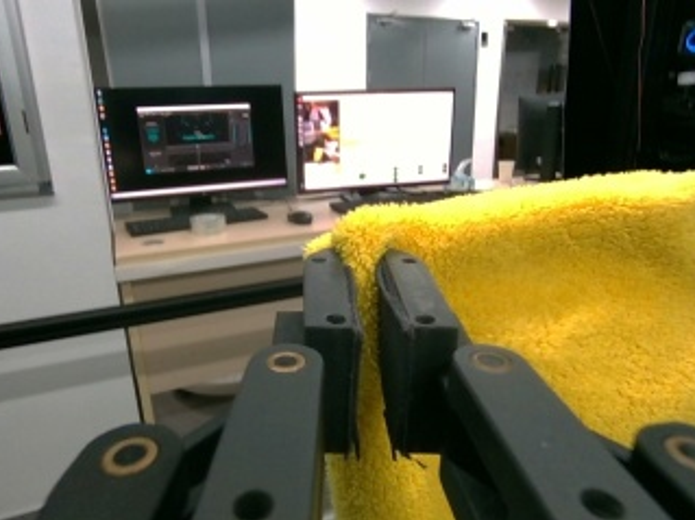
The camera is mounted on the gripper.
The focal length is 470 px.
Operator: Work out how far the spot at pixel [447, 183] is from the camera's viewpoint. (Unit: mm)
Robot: Approximately 1894 mm.
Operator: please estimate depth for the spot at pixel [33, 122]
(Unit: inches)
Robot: Approximately 38.0 in.
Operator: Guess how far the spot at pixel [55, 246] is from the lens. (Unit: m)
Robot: Approximately 1.049 m.
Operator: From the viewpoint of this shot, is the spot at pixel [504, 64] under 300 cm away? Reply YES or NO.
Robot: NO.
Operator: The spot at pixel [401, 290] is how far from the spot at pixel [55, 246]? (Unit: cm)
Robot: Approximately 118.7 cm.
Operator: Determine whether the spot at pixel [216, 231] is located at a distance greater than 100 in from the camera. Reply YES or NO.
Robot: NO.
